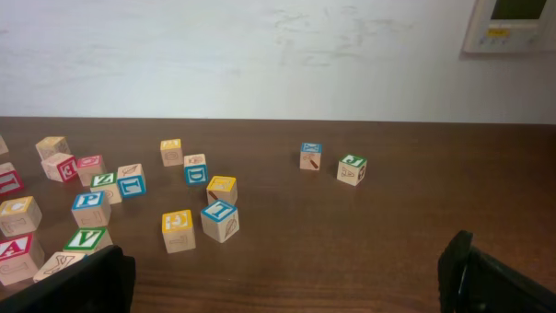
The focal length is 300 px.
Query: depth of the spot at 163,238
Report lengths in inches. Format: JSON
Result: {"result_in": 13.2}
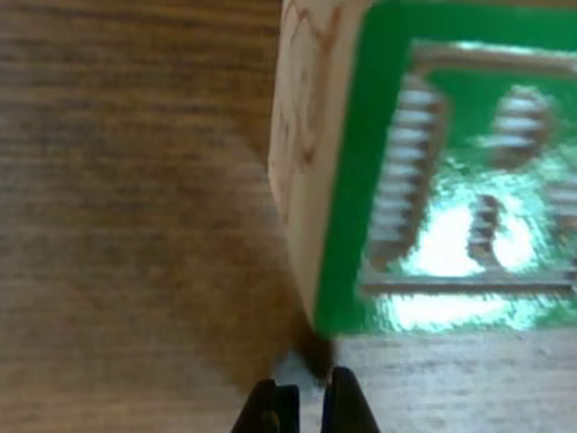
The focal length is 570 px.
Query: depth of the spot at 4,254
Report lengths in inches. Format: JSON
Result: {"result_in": 3.3}
